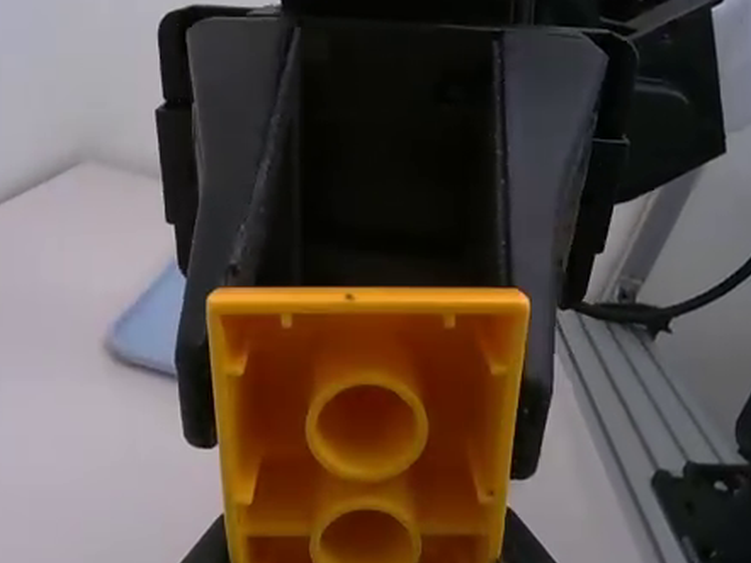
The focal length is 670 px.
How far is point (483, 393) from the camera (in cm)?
7.3
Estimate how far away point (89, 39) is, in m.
0.820
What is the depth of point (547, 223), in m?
0.090
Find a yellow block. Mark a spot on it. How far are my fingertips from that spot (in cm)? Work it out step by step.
Where the fingertips would meet: pixel (373, 546), depth ≈ 9.5 cm
Yellow block: pixel (367, 400), depth ≈ 7.7 cm
Forward = object depth - fingertip depth = 7.7 - 9.5 = -1.8 cm
Right of the fingertips ≈ -0.1 cm
Down from the fingertips ≈ -2.4 cm
Distance = sqrt(forward^2 + right^2 + down^2) = sqrt((-1.8)^2 + (-0.1)^2 + (-2.4)^2) = 3.0 cm
